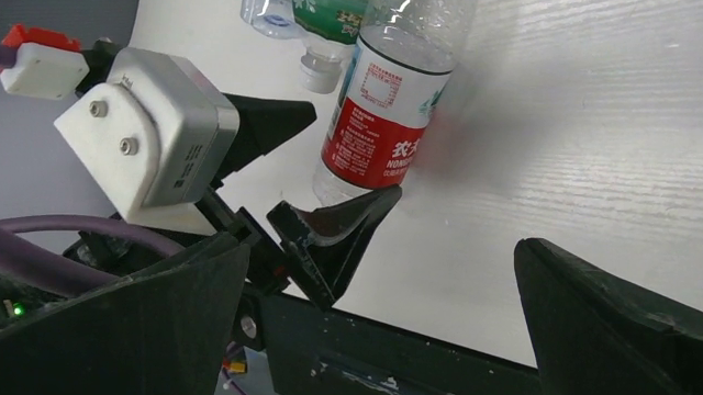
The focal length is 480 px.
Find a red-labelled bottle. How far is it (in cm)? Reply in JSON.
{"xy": [423, 1], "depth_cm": 26.7}
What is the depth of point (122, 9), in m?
0.547
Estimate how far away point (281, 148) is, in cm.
45.1
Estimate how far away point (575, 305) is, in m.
0.103
